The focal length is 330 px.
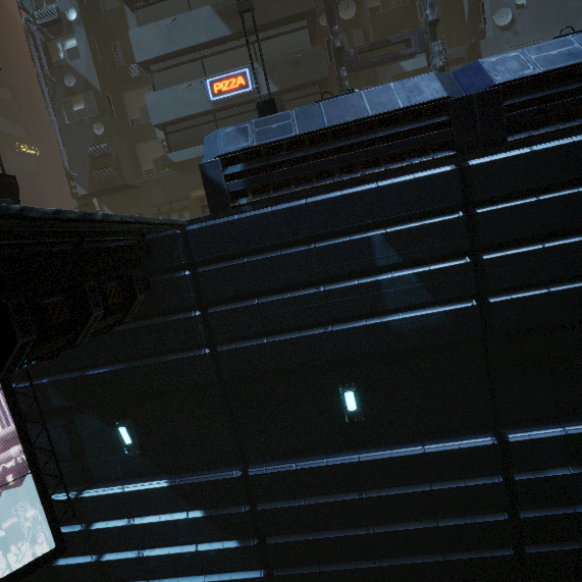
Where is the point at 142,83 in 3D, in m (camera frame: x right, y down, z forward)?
(-8.74, -12.21, 18.57)

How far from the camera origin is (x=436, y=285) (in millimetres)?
6866

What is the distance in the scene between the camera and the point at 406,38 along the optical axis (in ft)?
50.4

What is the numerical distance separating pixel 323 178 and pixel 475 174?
306 cm

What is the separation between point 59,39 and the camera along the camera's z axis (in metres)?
17.1

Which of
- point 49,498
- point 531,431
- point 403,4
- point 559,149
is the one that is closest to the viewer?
point 559,149

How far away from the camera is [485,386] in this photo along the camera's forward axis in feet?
24.2

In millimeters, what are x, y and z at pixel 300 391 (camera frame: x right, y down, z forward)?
(209, 2363, 7800)

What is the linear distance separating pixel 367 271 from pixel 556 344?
4324 millimetres

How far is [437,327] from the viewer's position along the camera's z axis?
7.02 metres

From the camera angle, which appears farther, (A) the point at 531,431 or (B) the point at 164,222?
(A) the point at 531,431

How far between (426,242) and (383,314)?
5.86 ft

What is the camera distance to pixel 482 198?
6.48 m

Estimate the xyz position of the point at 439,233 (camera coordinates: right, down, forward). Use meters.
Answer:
(3.05, -1.18, 6.67)

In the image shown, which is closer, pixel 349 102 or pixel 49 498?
pixel 349 102

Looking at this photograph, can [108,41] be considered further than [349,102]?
Yes

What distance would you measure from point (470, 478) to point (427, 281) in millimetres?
4720

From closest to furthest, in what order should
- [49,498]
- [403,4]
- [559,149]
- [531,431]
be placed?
1. [559,149]
2. [531,431]
3. [49,498]
4. [403,4]

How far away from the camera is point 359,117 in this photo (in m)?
6.89

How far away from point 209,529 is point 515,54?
13107 millimetres

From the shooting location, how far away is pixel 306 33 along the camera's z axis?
49.2 ft

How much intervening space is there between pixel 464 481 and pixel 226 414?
571 centimetres

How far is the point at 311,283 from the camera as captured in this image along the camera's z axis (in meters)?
7.31
